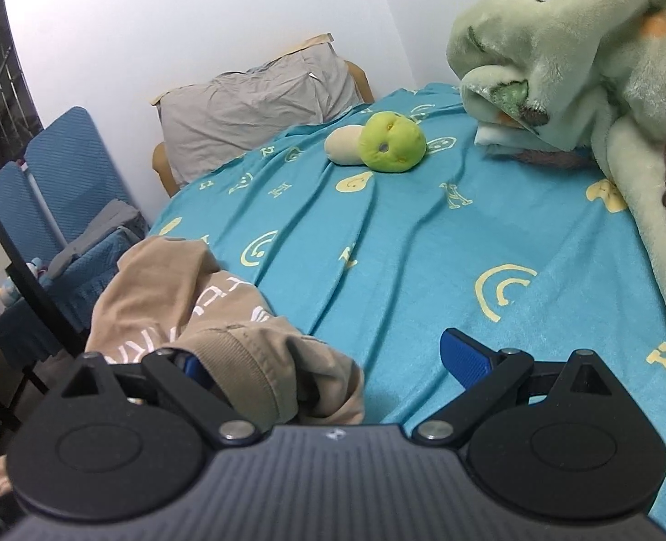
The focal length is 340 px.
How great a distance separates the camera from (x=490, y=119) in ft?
1.321

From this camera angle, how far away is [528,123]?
314mm

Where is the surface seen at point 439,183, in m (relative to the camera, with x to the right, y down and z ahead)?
(0.155, -0.125, 0.467)

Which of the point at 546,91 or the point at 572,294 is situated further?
the point at 546,91

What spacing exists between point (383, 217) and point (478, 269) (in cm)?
16.6

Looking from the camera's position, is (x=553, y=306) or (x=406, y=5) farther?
(x=406, y=5)

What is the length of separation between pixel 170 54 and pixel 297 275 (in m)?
1.178

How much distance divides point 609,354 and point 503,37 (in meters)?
0.344

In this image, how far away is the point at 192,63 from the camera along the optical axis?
1035 millimetres

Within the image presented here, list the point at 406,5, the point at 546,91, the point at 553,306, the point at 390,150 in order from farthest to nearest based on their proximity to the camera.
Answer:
1. the point at 406,5
2. the point at 390,150
3. the point at 546,91
4. the point at 553,306

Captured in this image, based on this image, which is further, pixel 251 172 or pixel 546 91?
pixel 251 172

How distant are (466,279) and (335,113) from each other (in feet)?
3.042

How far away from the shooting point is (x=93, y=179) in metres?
1.107

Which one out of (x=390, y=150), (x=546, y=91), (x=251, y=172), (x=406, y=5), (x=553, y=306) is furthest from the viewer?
(x=406, y=5)

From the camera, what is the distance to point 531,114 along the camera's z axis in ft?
0.978

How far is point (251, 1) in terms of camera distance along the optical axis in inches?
38.05

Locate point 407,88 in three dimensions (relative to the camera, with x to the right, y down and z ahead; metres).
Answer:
(0.317, -0.777, 1.285)

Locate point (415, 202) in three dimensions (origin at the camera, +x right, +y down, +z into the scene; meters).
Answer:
(0.111, -0.090, 0.440)

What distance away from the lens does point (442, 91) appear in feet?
3.182

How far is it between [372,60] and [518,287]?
127.4 cm

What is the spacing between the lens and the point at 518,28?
0.822ft

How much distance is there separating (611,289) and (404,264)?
20.0cm

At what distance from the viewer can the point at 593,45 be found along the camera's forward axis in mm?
191
